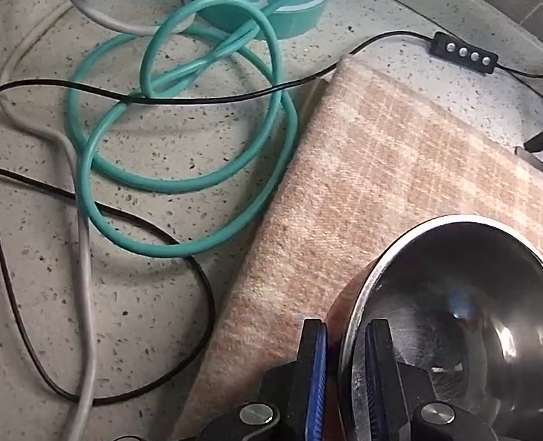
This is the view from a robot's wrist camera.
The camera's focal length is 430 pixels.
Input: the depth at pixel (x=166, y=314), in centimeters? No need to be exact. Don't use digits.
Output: twenty-one centimetres
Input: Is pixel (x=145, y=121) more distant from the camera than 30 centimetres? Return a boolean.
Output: false
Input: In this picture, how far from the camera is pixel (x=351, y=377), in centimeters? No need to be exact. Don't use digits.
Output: twelve centimetres
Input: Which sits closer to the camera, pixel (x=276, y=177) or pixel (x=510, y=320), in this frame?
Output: pixel (x=510, y=320)
